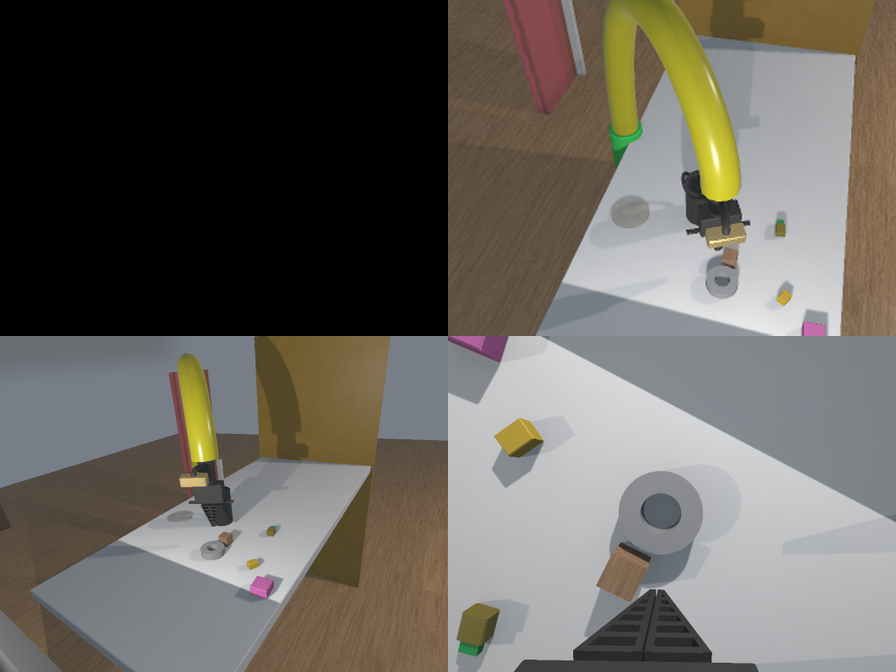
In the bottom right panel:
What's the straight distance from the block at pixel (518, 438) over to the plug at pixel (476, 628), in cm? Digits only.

16.1

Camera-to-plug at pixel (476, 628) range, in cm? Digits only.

21.5

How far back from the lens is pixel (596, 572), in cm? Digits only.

22.4

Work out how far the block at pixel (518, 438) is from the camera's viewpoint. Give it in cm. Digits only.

19.6

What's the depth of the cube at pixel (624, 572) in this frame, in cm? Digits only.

19.3

